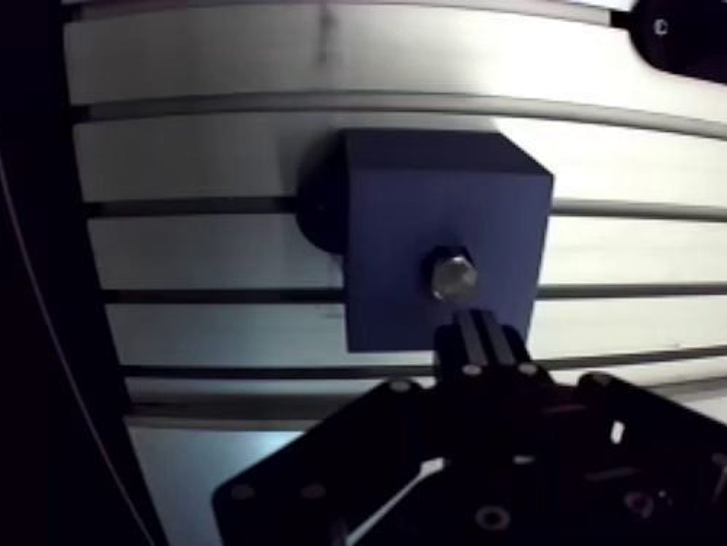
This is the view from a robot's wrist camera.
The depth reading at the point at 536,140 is 25.7 cm.
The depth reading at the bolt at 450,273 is 19.9 cm.
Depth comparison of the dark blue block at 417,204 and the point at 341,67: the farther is the point at 341,67.
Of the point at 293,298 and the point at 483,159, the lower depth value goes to the point at 483,159.
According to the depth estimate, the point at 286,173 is 25.7 cm from the camera.
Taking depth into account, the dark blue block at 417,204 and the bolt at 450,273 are 2.8 cm apart.
